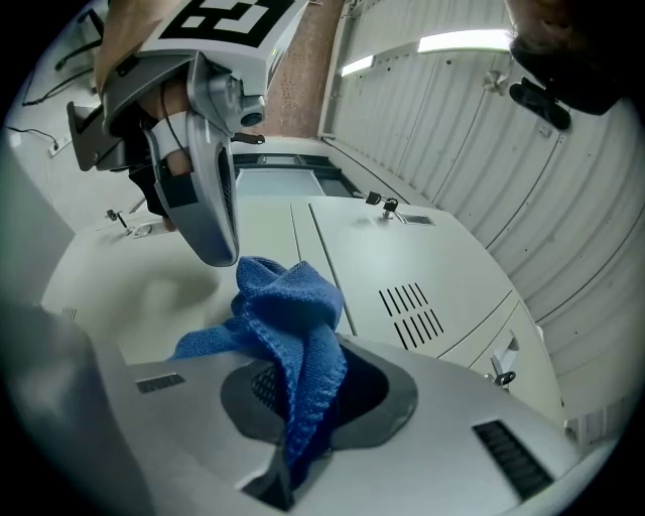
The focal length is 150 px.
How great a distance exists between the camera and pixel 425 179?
4.768 ft

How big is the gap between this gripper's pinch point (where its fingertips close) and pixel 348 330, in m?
0.03

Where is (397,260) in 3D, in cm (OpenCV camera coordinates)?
(9.8, 0.3, 19.1)

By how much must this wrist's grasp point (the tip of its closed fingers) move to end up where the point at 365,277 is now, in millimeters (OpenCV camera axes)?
(52, -32, 56)

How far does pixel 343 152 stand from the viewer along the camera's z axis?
8.615 feet

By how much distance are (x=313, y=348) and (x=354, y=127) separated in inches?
147.28

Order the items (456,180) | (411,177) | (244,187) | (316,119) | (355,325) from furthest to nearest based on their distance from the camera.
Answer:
1. (316,119)
2. (244,187)
3. (411,177)
4. (456,180)
5. (355,325)

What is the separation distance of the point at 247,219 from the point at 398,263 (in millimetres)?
213

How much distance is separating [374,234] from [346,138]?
149.89 inches

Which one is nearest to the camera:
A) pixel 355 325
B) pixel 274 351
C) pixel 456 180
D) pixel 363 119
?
pixel 274 351

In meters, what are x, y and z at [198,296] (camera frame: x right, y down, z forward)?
(-0.115, 0.035, 0.113)

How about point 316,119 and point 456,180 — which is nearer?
point 456,180

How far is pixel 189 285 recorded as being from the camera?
118 mm

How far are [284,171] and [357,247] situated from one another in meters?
2.85

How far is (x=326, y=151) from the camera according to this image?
3177mm

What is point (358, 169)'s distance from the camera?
7.371 feet

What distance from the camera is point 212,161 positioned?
0.222ft

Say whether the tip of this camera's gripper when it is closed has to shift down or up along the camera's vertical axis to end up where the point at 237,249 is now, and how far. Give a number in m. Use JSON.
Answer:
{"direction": "up", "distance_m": 0.060}

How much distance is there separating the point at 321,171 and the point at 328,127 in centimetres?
197.2

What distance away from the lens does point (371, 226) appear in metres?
0.23

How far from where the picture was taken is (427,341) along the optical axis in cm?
12.3

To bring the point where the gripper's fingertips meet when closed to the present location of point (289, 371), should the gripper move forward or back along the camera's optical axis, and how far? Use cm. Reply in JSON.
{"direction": "back", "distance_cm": 4.3}

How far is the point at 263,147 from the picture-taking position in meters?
2.70

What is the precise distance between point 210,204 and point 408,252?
9.19 inches

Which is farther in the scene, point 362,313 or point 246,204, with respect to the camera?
point 246,204

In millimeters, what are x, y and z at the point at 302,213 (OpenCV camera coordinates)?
(-32, -68, 225)

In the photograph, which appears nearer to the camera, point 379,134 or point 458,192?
point 458,192
